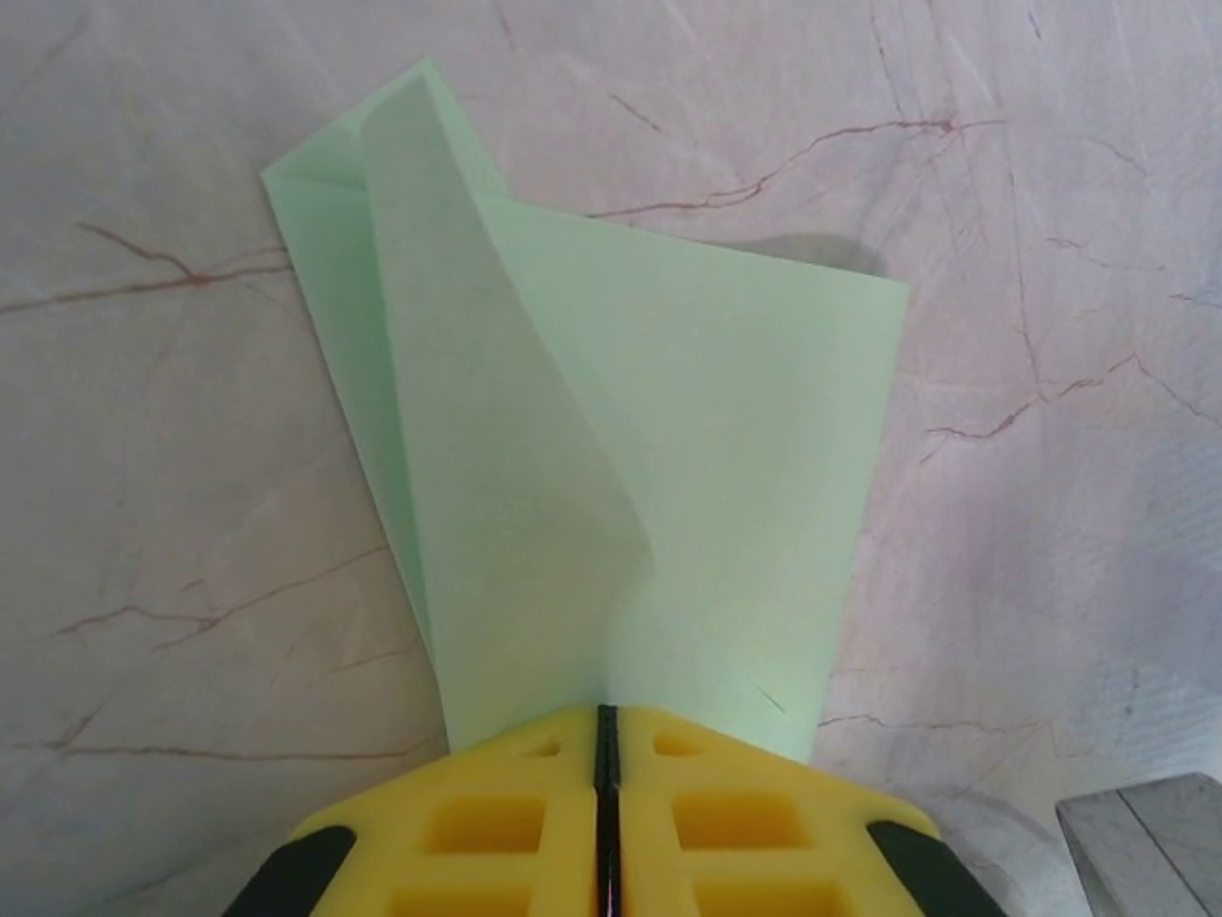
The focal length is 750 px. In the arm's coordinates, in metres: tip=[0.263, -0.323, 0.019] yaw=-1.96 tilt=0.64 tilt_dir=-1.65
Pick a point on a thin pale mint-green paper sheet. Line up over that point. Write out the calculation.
Thin pale mint-green paper sheet: at (617, 425)
Where the gripper would land: (598, 738)
Gap right in the picture ≈ 0.001 m
Gap up in the picture ≈ 0.040 m
Picture right, in the arm's axes = (cos(yaw), sin(yaw)) = (cos(-1.96), sin(-1.96)) = (-0.379, -0.925)
Picture up, in the arm's axes = (-sin(yaw), cos(yaw)) = (0.925, -0.379)
Move = gap right * picture right + gap up * picture up = 0.001 * (-0.379, -0.925) + 0.040 * (0.925, -0.379) = (0.037, -0.016) m
New position = tip + move = (0.263, -0.323) + (0.037, -0.016) = (0.300, -0.339) m
Distance to move = sqrt(0.037^2 + (-0.016)^2) = 0.040 m
Already lined up (within 0.02 m)? 0.040 >= 0.02, so no
